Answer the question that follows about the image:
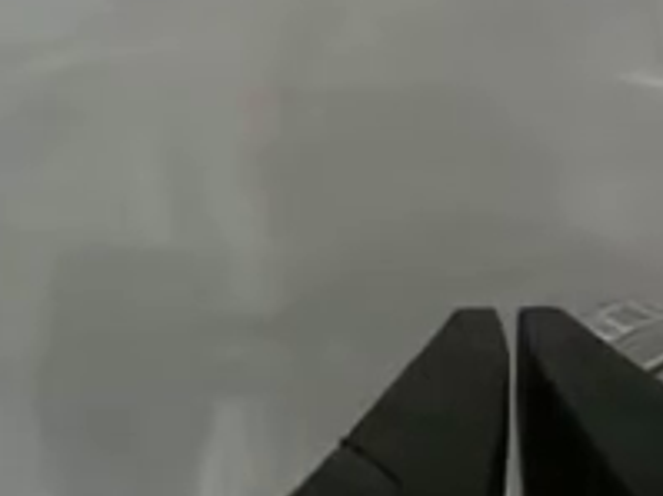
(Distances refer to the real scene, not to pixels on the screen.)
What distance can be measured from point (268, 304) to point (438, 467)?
0.090 meters

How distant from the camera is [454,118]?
0.157 metres

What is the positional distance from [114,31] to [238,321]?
1.82 inches

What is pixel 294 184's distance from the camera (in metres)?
0.159

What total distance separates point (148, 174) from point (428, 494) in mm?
101

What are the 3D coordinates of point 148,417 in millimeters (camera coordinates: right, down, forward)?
(-26, 24, 162)

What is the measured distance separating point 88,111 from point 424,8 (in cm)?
5.2

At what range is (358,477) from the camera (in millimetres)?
71

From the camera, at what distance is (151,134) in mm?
160

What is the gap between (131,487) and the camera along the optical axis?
16.3 centimetres

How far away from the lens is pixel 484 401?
83 millimetres

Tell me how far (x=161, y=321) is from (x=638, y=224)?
2.81 inches

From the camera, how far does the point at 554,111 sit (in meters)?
0.157

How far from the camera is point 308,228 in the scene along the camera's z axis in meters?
0.159

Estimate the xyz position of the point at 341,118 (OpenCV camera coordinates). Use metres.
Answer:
(0.002, -0.019, 0.158)

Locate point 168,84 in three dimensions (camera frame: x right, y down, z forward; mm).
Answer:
(-24, -24, 159)

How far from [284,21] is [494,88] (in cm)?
3.2

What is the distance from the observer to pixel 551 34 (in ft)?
0.512
